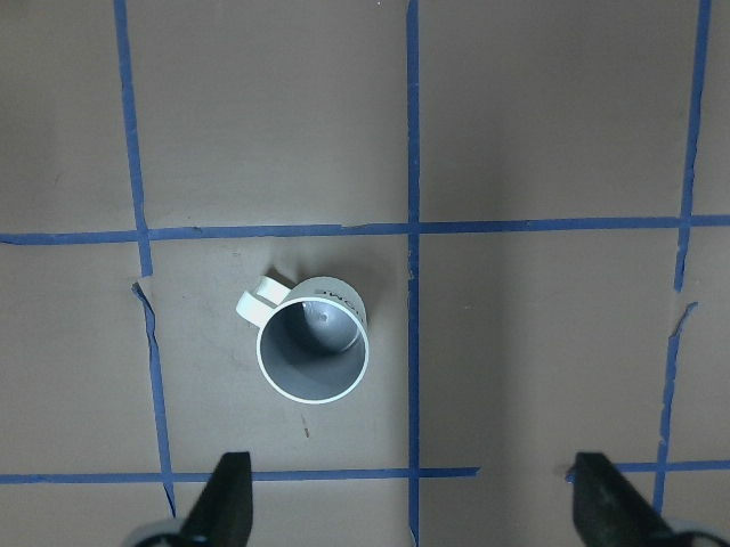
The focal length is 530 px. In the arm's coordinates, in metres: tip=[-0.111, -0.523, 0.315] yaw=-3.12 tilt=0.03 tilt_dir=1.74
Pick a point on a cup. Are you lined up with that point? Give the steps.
Cup: pixel (313, 347)
Where the gripper would land: (382, 287)
Offset right in the picture ≈ -0.064 m
Offset up in the picture ≈ -0.054 m
Picture right, in the arm's axes = (cos(yaw), sin(yaw)) = (cos(-3.12), sin(-3.12)) = (-1.000, -0.022)
Picture up, in the arm's axes = (-sin(yaw), cos(yaw)) = (0.022, -1.000)
Move = offset right × picture right + offset up × picture up = -0.064 × (-1.000, -0.022) + (-0.054) × (0.022, -1.000) = (0.063, 0.055) m
New position = tip + move = (-0.111, -0.523) + (0.063, 0.055) = (-0.048, -0.468) m
Length of the move = √(0.063² + 0.055²) = 0.084 m
Lined up (within 0.02 m)? 0.084 ≥ 0.02, so no
